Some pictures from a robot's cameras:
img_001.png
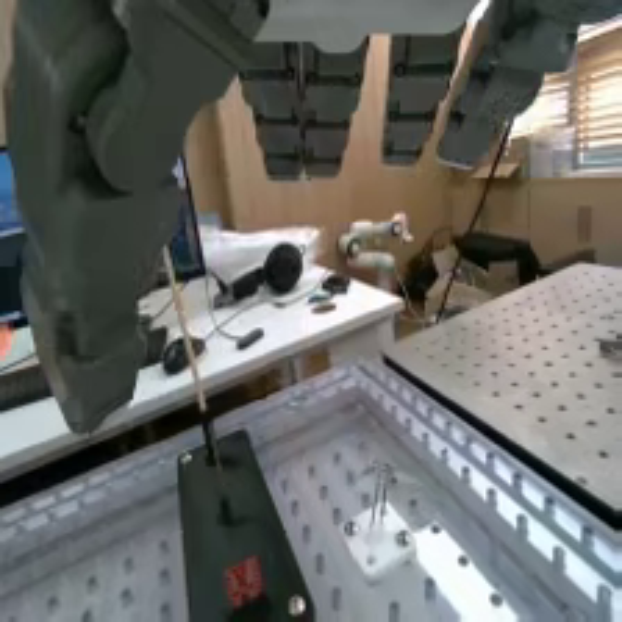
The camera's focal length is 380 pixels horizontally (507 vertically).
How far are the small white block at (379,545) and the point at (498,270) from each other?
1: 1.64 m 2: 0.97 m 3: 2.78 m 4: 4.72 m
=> 3
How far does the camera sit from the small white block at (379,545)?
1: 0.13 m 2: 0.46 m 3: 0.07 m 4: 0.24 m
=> 4
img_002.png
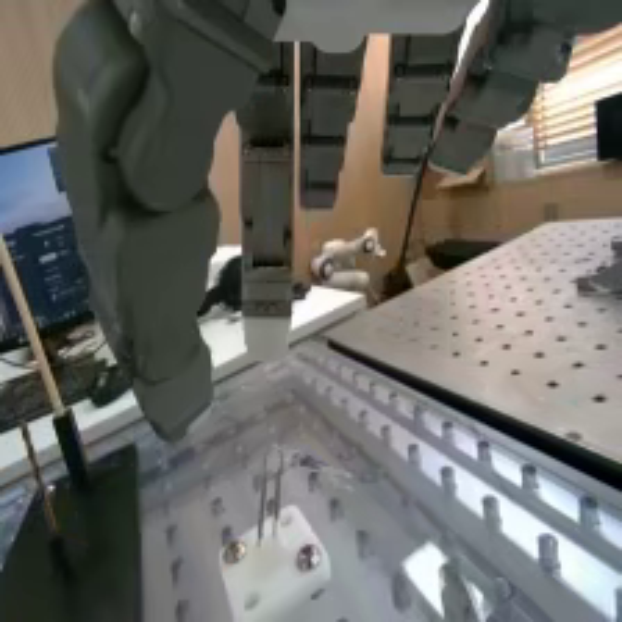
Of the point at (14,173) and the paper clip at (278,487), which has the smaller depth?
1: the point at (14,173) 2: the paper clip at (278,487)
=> 2
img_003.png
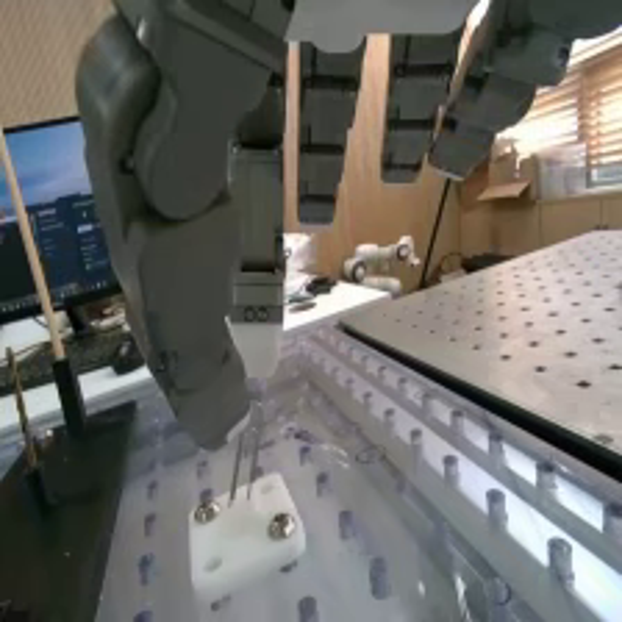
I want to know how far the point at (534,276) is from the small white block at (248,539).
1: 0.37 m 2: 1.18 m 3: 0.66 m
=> 1
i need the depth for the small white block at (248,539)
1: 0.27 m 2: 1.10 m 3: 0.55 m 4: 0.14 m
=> 4
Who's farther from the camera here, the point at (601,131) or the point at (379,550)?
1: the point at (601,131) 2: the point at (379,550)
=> 1
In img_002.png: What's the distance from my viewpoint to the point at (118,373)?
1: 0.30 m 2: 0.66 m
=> 2
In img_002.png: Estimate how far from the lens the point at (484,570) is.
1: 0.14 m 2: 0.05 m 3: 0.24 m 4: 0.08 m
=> 1
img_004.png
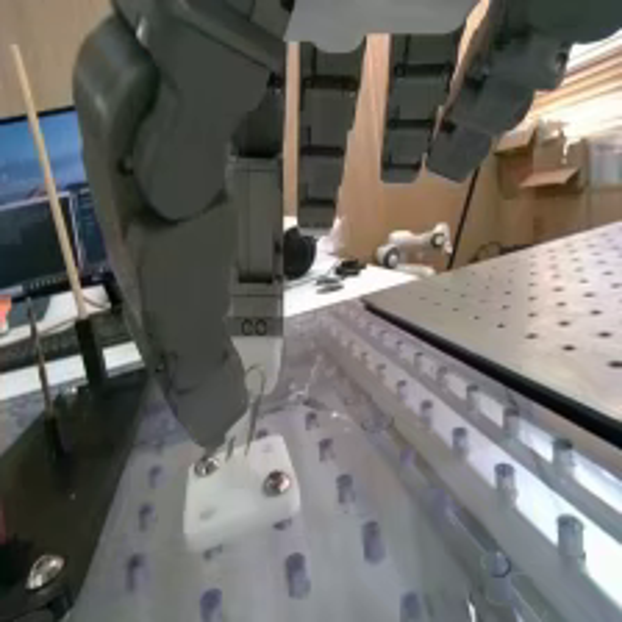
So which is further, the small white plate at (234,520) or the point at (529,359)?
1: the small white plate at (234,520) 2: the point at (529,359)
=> 2
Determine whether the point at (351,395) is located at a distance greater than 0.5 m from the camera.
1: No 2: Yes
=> 1
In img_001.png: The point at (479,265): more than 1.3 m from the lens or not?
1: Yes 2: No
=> 1
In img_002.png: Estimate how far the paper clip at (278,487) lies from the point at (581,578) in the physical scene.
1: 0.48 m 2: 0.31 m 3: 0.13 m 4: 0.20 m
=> 3
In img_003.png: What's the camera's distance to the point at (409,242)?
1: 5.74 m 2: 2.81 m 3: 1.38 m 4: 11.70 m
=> 2
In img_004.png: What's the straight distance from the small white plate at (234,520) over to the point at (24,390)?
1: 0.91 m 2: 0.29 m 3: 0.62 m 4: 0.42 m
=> 3
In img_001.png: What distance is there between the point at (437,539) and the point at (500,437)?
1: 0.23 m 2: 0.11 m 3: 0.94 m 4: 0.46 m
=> 2
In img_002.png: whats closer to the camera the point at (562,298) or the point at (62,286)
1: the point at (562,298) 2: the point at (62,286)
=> 1
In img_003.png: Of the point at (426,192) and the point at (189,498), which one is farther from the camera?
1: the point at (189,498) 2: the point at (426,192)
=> 2
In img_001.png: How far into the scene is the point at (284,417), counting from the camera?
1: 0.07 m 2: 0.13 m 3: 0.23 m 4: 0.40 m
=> 4
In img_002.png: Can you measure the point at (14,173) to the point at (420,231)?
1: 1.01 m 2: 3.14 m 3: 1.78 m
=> 2
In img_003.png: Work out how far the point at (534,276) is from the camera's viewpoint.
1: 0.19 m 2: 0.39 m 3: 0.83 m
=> 2
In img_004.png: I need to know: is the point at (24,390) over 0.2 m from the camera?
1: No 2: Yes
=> 2
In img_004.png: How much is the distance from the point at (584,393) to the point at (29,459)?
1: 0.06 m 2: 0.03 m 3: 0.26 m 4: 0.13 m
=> 3
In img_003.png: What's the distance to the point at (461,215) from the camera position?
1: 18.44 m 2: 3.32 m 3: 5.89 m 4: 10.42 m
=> 2
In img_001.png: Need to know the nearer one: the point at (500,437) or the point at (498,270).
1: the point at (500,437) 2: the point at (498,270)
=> 1
